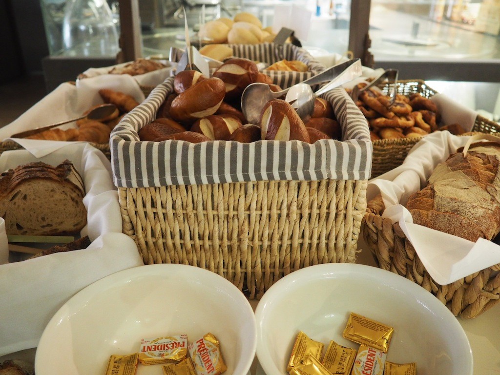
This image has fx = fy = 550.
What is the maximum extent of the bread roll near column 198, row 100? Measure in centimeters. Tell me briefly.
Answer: close to 8.4 centimetres
